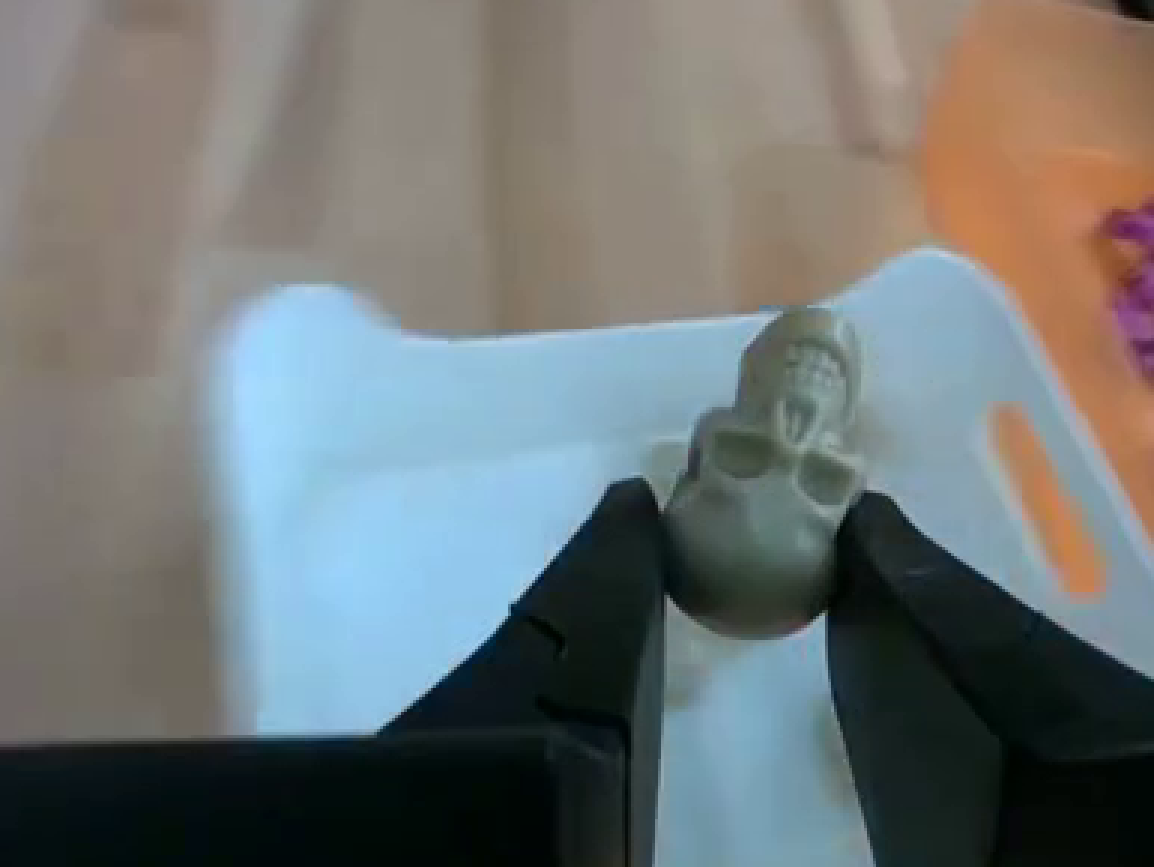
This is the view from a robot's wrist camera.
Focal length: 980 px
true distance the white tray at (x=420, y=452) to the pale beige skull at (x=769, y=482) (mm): 184
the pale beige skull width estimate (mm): 17
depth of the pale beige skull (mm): 94
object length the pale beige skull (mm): 34
